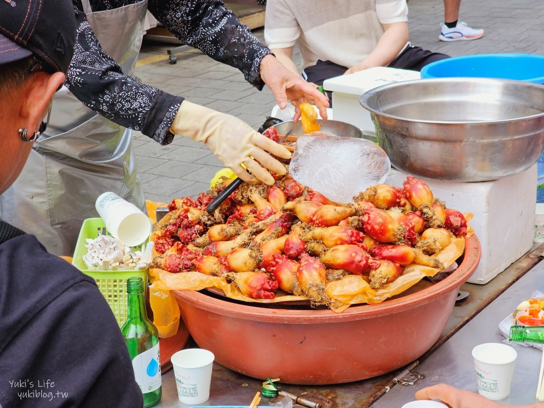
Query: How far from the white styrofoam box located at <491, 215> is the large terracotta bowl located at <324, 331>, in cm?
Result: It comes to 51.5 centimeters.
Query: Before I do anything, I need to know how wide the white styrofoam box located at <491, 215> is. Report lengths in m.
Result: Around 0.332 meters across.
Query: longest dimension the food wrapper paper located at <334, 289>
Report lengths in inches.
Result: Around 21.9 inches long.
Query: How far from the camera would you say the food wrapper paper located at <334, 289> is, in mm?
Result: Estimated at 1480 millimeters.
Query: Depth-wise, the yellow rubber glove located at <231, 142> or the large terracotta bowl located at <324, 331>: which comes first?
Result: Should be the large terracotta bowl.
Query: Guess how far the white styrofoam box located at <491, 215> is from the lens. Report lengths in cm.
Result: 180.9 centimeters or so.
